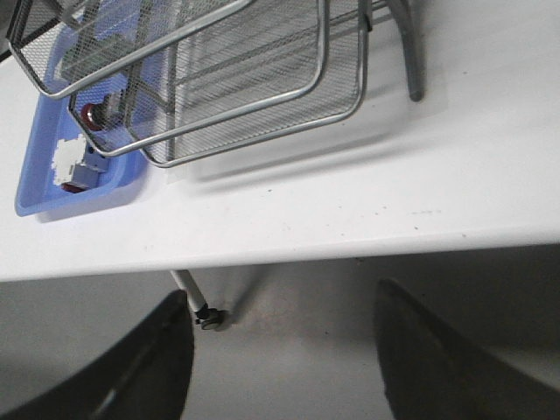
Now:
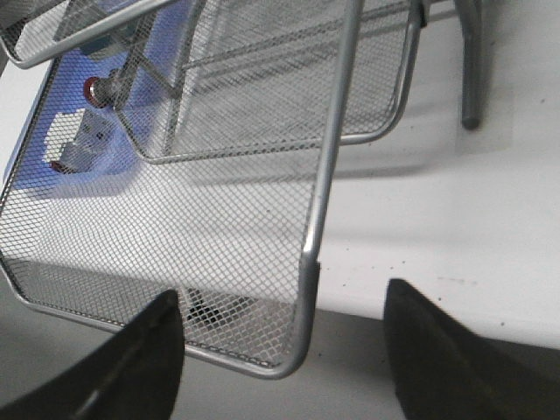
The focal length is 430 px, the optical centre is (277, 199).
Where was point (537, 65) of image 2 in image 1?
[457, 47]
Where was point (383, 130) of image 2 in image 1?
[353, 109]
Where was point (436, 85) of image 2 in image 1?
[386, 72]
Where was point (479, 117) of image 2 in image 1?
[422, 91]
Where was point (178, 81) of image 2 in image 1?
[170, 97]
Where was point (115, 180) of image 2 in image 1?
[126, 191]
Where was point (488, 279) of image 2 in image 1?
[445, 205]
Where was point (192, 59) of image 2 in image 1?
[178, 77]
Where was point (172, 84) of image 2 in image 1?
[166, 100]
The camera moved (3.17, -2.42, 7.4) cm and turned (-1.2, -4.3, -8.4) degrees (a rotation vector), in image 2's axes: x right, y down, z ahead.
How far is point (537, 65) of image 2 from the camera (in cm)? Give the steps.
Match in image 1: (457, 47)
Lens distortion: small
With the camera's turn undone = (457, 47) rotated by (1.2, 4.3, 8.4) degrees = (520, 63)
Parallax in x = 520 - 537 = -17 px
Pixels from centre = 520 - 277 = 243 px
Depth = (focal length · move right - pixels from centre · move ahead) / parallax = (430 · 3.17 - 243 · 7.4) / (-17) = (1363.1 - 1798.2) / (-17) = -435.1 / (-17) = 25.6 cm
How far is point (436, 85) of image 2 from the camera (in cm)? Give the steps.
Match in image 1: (386, 72)
Lens distortion: small
With the camera's turn undone = (386, 72) rotated by (1.2, 4.3, 8.4) degrees = (441, 79)
Parallax in y = 79 - 85 = -6 px, too small to triangulate
Depth ≈ 28.3 cm
